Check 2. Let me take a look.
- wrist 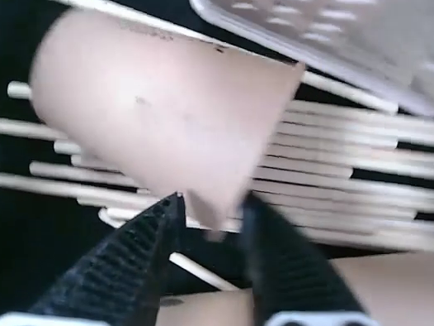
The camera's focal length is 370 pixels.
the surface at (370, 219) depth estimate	18.8 cm
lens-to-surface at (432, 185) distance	18.8 cm
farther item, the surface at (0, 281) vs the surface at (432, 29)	The surface at (0, 281)
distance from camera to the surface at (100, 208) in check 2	19.2 cm
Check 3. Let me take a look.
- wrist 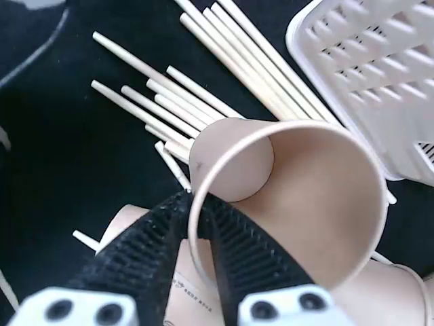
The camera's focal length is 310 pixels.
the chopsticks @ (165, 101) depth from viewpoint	20.7 cm
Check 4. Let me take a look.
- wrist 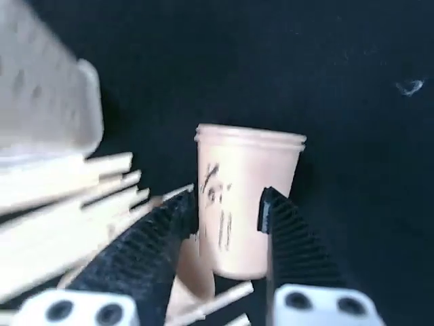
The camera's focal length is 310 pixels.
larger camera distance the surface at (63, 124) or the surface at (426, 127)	The surface at (426, 127)
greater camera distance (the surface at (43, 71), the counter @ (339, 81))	The counter @ (339, 81)
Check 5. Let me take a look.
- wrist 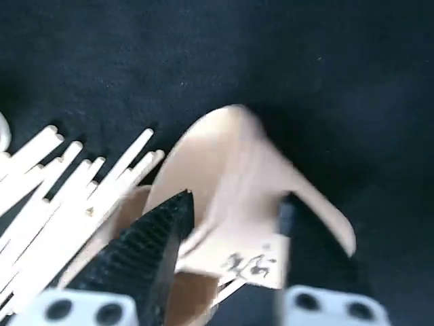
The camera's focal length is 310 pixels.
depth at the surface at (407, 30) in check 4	25.7 cm
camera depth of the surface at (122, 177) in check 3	21.1 cm
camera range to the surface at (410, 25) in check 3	11.8 cm
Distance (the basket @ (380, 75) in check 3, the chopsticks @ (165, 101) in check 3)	12.7 cm
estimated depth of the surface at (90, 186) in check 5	19.0 cm
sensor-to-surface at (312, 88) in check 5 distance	15.4 cm
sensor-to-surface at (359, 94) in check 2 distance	18.0 cm
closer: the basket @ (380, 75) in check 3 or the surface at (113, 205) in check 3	The basket @ (380, 75) in check 3
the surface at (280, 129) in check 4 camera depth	24.8 cm
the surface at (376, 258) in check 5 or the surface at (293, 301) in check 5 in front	The surface at (293, 301) in check 5
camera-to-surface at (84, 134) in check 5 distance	17.3 cm
